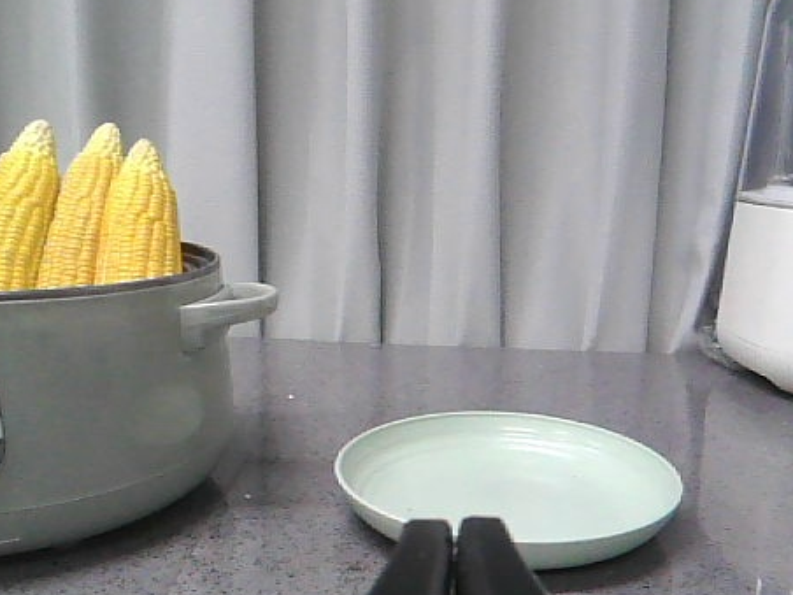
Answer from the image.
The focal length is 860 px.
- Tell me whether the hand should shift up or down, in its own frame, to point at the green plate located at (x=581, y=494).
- down
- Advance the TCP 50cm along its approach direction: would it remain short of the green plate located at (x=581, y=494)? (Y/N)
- N
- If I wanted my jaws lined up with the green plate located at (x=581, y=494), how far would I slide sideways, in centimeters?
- 8cm to the right
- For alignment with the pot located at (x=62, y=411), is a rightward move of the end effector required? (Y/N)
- N
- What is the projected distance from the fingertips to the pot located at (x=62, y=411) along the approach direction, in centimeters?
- 26cm
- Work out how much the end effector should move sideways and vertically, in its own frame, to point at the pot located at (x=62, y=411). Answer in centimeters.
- 18cm to the left / 9cm down
